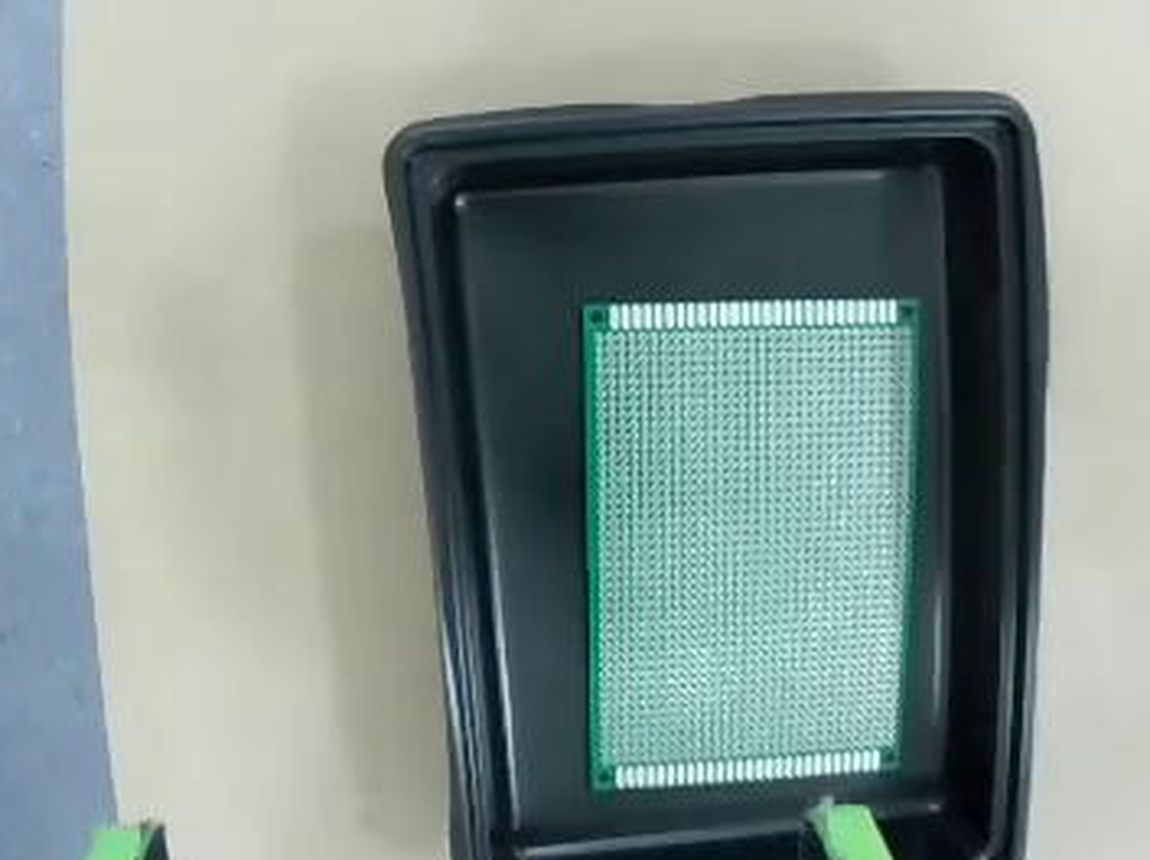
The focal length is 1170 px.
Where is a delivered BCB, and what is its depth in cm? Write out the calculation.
Location: (754, 542)
Edges: (587, 547), (913, 541)
Size in pixels = √((913 − 587)² + (547 − 541)²) = 326 px
Physical size ≈ 8.0 cm
Distance = focal length × physical size ÷ size in pixels = 1170 × 8.0 ÷ 326 = 28.7 cm
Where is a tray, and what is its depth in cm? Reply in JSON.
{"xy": [447, 526], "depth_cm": 24.1}
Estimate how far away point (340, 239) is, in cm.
25.9
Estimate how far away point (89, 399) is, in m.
0.267
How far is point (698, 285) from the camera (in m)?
0.258
